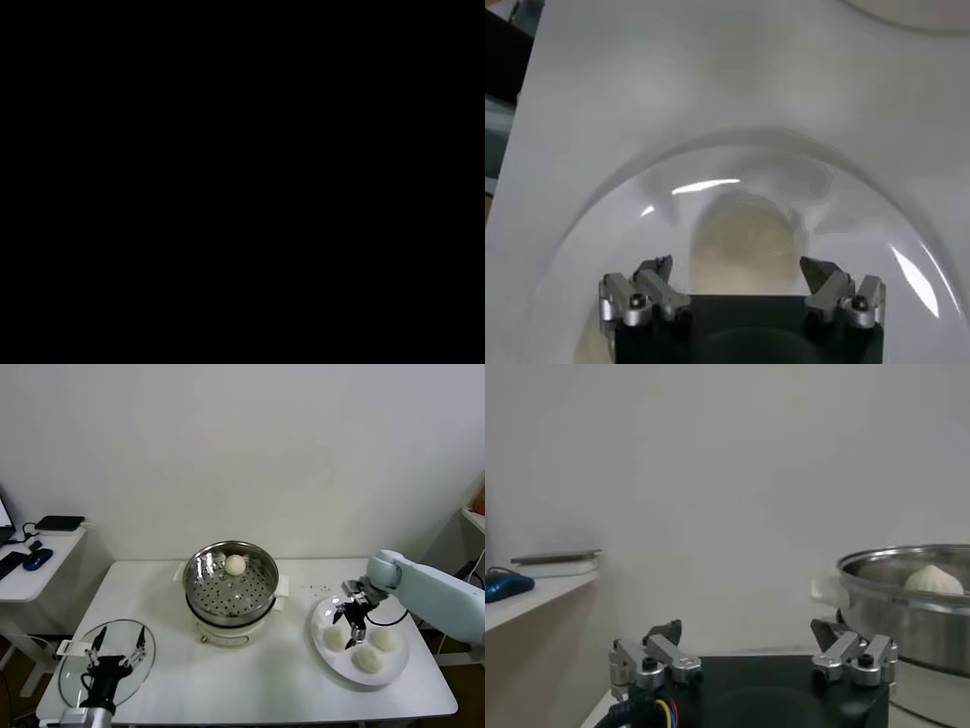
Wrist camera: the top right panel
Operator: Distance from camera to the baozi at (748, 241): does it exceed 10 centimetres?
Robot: Yes
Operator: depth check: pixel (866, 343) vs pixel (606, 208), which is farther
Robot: Pixel (606, 208)
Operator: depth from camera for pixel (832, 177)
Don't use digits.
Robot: Twenty-five centimetres
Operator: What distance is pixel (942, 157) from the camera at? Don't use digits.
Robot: Twenty-seven centimetres
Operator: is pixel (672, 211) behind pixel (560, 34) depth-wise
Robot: No
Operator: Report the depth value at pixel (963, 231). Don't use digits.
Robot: Twenty-six centimetres
